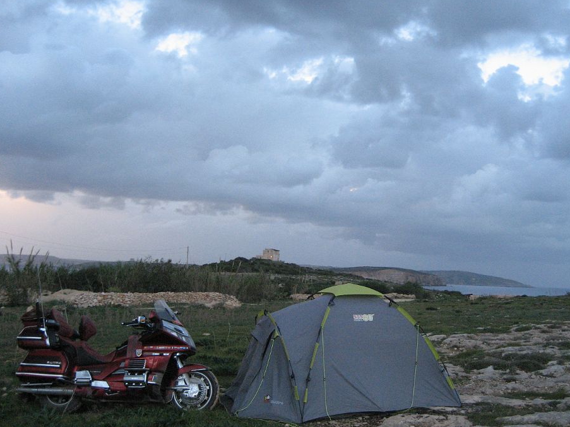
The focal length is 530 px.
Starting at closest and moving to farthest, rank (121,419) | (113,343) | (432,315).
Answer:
(121,419)
(113,343)
(432,315)

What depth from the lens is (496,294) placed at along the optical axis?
45528 mm

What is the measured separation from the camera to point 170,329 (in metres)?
7.39

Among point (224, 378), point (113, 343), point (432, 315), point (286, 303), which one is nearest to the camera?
point (224, 378)

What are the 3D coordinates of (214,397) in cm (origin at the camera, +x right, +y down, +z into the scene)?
(-97, 256, 733)

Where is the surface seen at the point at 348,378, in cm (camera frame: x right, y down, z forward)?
(89, 234, 740)

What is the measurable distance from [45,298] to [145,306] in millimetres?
4866

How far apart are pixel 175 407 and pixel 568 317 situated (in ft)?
52.8

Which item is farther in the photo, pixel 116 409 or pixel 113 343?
pixel 113 343

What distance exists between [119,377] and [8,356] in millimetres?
5324

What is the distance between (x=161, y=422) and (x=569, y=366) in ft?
24.0

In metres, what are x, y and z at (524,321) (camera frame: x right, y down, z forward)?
(8.07, 3.65, 17.50)

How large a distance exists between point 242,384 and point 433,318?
13635 millimetres

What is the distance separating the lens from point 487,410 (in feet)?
23.3

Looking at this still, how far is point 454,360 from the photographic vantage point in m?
10.9

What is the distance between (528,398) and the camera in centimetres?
771

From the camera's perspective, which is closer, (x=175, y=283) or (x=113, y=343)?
(x=113, y=343)

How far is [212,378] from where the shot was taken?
24.4 ft

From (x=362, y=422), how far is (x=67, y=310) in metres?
14.4

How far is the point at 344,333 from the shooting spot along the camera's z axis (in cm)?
770

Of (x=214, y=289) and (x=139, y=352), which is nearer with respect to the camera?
(x=139, y=352)

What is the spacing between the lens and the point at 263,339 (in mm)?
7949

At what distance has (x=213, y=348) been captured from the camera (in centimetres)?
1224
